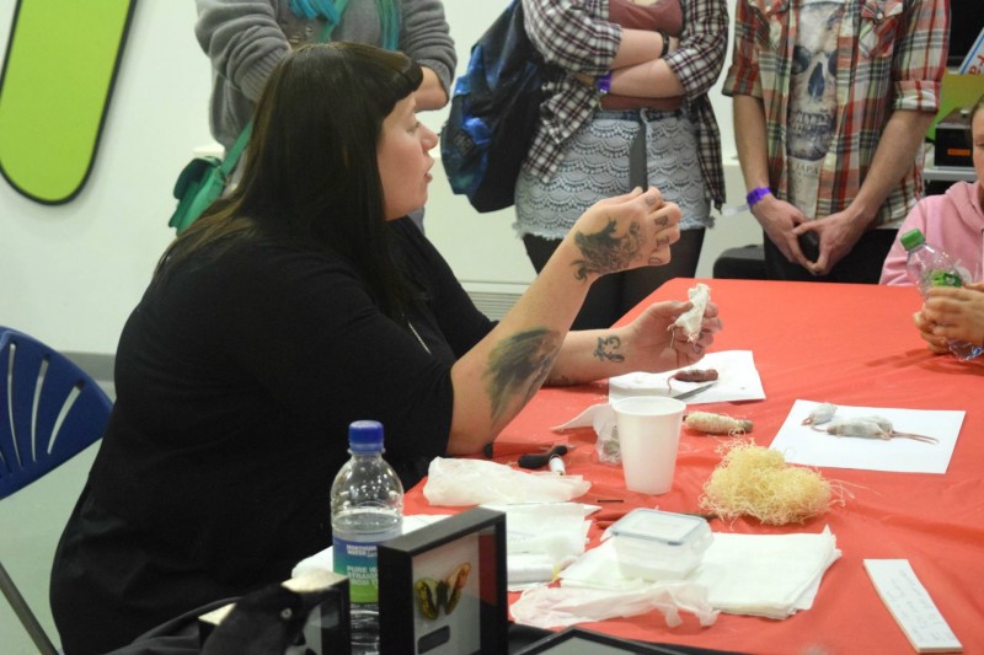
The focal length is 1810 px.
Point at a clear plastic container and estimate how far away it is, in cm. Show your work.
Location: (659, 543)
Endpoints: (613, 545), (712, 540)
Span in pixels = √((712 − 613)² + (545 − 540)²) = 99 px
True span ≈ 8.9 cm
Distance = focal length × true span / span in pixels = 1810 × 8.9 / 99 = 162.7 cm
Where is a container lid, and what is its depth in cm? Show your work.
Location: (662, 527)
Endpoints: (614, 524), (710, 532)
Span in pixels = √((710 − 614)² + (532 − 524)²) = 96 px
True span ≈ 8.6 cm
Distance = focal length × true span / span in pixels = 1810 × 8.6 / 96 = 162.1 cm
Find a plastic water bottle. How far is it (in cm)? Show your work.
Location: (365, 526)
Endpoints: (361, 651), (365, 420)
Span in pixels = √((365 − 361)² + (651 − 420)²) = 231 px
True span ≈ 20.0 cm
Distance = focal length × true span / span in pixels = 1810 × 20.0 / 231 = 156.7 cm
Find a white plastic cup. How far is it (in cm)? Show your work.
Location: (648, 441)
Endpoints: (648, 396), (648, 493)
Span in pixels = 493 − 396 = 97 px
True span ≈ 10.0 cm
Distance = focal length × true span / span in pixels = 1810 × 10.0 / 97 = 186.6 cm
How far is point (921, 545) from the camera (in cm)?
173.1
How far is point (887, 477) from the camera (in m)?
1.928
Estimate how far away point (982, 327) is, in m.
2.404
